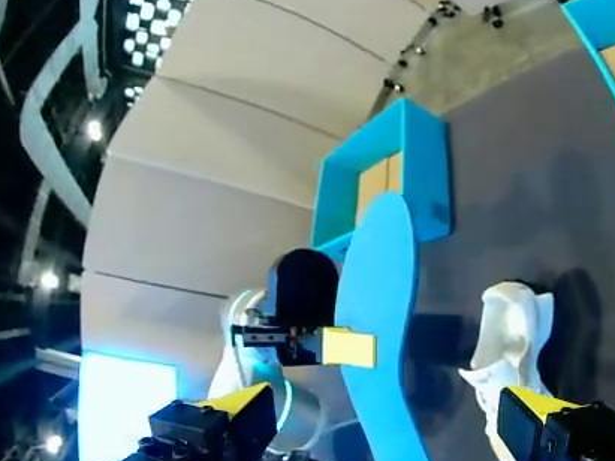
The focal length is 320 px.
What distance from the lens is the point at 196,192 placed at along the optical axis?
1.86 metres

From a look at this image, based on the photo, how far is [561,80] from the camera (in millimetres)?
418

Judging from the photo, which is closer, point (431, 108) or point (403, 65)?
point (431, 108)

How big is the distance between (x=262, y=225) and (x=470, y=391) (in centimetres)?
170.8

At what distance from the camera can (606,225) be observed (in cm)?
30.6

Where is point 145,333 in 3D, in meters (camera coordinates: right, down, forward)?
(-1.062, 0.582, 1.744)

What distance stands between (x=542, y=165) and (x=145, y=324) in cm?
206.4

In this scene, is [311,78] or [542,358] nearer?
[542,358]

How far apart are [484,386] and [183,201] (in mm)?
1851

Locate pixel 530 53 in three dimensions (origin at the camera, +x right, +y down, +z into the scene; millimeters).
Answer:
(1166, -1104, 1276)

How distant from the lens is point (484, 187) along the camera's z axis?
550 millimetres

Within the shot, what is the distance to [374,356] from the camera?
0.19m

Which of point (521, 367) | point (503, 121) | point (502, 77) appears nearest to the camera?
point (521, 367)

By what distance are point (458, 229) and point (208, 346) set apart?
1787 millimetres

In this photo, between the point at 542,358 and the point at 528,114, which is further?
the point at 528,114

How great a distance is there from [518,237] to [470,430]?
36.4cm

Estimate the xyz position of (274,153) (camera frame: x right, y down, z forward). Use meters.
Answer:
(-0.249, -0.545, 2.203)

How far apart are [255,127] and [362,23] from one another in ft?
4.03

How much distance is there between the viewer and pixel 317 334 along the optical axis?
0.735ft

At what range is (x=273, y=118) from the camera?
92.15 inches

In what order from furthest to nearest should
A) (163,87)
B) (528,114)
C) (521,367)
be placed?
1. (163,87)
2. (528,114)
3. (521,367)

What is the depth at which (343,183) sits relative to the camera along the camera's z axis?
96.7 cm

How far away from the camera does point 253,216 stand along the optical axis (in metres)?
2.00
